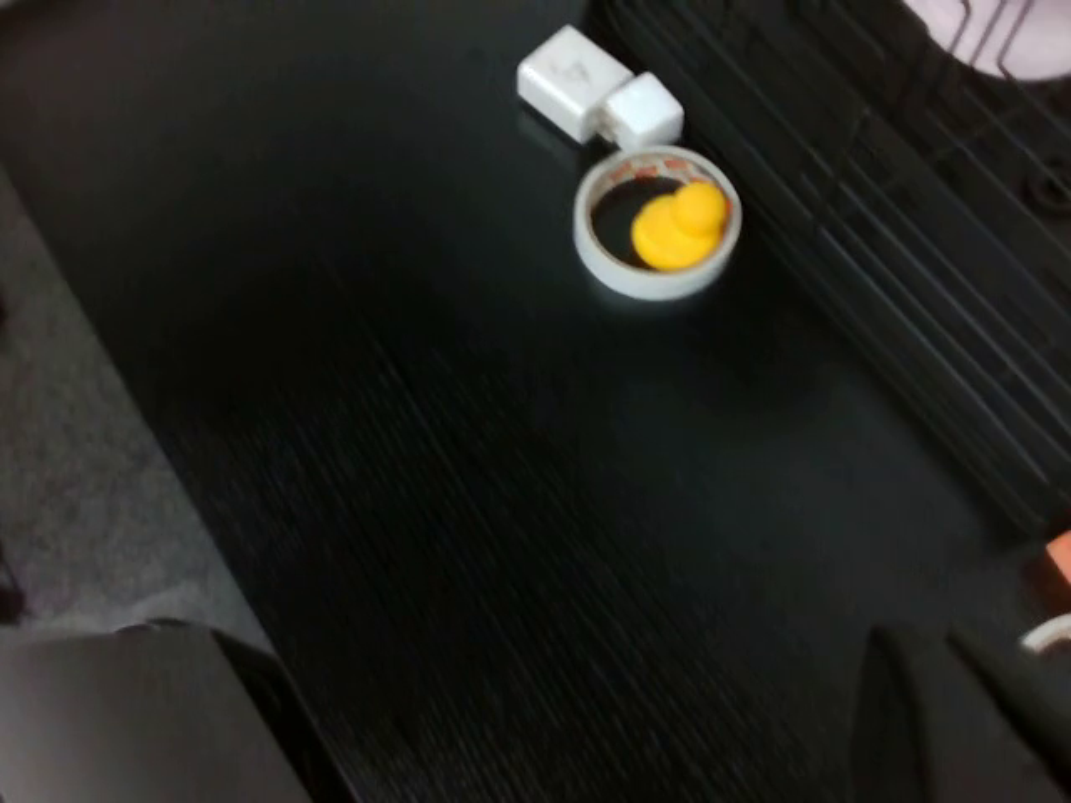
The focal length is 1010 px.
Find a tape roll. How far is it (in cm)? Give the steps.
Location: (681, 166)
Edge pixels: (574, 223), (742, 223)
Size in the image = 742 - 574 = 168 px
True size ~ 9.4 cm
Distance = focal length * true size / size in the image = 1010 * 9.4 / 168 = 56.5 cm
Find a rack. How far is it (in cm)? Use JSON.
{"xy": [906, 174], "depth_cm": 59.7}
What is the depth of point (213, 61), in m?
0.629
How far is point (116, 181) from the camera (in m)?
0.596
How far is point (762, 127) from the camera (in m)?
0.611
